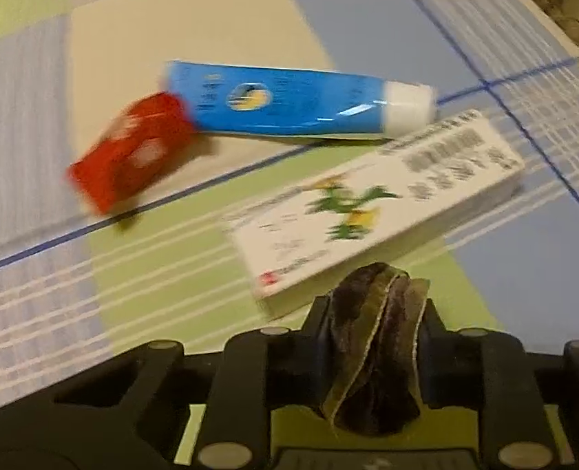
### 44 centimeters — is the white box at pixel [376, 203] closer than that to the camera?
yes

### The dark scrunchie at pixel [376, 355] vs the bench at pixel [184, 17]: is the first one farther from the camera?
no

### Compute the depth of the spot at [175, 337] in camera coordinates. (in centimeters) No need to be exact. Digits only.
20

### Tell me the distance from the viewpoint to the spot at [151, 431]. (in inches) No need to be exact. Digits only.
3

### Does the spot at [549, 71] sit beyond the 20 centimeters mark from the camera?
yes

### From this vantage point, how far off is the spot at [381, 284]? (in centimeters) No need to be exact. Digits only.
14

